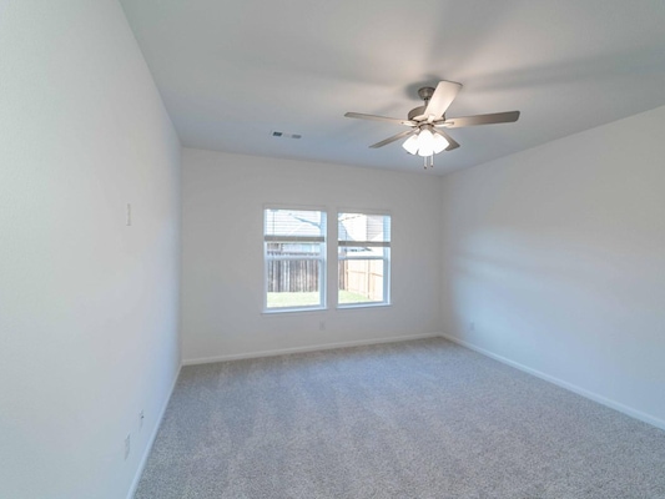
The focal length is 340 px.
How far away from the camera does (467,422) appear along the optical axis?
2.78 m

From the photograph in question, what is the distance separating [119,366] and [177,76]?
6.36ft

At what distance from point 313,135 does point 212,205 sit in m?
1.65

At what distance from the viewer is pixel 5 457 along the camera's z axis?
92 centimetres

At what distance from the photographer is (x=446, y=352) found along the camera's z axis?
15.1ft

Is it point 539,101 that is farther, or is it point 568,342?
point 568,342

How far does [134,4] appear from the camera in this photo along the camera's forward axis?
1778 mm

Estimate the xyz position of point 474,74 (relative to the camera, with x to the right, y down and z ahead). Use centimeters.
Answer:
(97, -119, 224)

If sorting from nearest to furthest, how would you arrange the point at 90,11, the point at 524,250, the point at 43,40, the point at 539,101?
the point at 43,40 → the point at 90,11 → the point at 539,101 → the point at 524,250

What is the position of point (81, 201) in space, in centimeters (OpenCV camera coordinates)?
(-95, -18, 137)

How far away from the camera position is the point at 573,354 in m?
3.35

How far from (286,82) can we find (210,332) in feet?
10.4

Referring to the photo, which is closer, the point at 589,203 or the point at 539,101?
the point at 539,101

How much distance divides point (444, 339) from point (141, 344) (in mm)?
4252

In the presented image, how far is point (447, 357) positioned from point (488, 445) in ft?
6.48

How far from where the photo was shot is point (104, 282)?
5.24ft

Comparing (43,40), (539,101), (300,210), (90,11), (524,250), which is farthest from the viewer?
(300,210)

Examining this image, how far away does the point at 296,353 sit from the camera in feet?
15.2

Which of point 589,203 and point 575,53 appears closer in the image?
point 575,53

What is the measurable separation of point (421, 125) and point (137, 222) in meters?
2.03

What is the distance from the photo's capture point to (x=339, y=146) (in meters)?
3.97

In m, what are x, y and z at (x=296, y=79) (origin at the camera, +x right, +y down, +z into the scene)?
(-0.25, -1.21, 2.43)

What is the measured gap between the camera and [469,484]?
6.74 feet
